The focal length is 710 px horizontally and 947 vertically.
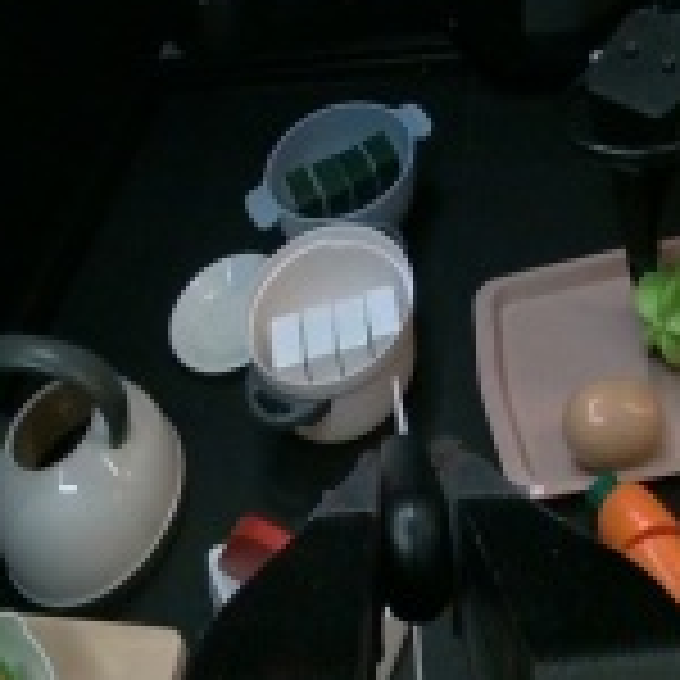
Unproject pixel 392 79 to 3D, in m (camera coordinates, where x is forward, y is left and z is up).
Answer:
(0.717, -0.053, 0.196)

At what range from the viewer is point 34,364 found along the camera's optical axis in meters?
0.406

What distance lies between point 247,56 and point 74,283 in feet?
0.864

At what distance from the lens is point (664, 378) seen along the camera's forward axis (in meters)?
0.451

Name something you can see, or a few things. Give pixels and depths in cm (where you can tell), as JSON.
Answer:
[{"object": "kettle", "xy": [56, 469]}, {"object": "carrot", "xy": [646, 523], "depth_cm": 36.1}]

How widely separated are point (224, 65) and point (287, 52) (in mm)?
69

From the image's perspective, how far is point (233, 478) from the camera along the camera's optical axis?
0.494 m

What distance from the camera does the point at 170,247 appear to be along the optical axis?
0.648 m

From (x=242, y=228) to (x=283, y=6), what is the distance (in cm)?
28.4

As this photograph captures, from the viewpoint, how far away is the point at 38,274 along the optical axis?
640 millimetres

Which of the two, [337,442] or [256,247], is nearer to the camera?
[337,442]

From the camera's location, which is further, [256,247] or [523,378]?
[256,247]

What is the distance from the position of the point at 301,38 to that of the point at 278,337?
375 mm

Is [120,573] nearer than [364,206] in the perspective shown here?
Yes

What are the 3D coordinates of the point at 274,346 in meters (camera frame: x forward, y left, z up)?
(0.490, 0.044, -0.004)

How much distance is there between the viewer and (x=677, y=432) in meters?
0.427

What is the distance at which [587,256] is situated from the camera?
1.743 feet

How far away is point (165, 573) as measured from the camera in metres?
0.465
